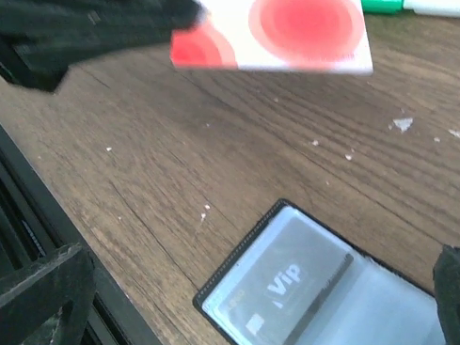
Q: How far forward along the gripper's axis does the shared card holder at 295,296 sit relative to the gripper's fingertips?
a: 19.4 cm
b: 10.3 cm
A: b: 10.3 cm
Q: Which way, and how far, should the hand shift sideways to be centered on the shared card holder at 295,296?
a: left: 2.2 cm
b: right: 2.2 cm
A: b: right: 2.2 cm
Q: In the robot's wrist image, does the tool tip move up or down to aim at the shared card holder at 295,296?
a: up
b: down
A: b: down
